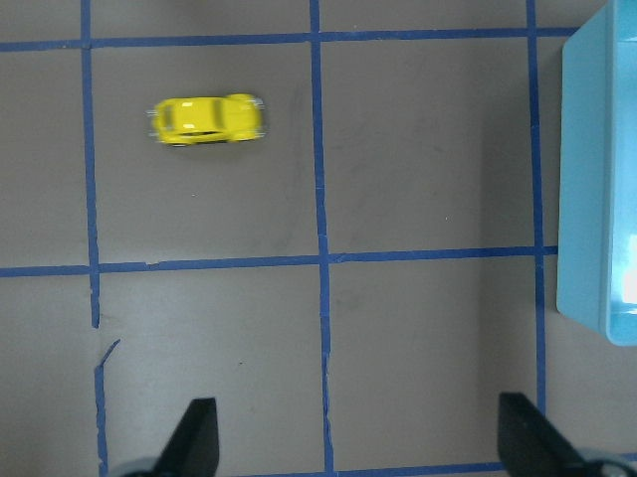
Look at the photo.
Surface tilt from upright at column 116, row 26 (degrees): 90 degrees
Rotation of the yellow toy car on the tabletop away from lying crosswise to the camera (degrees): 7 degrees
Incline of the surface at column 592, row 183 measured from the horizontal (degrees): 87 degrees
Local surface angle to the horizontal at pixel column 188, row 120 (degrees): 3 degrees
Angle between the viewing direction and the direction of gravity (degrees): 2 degrees
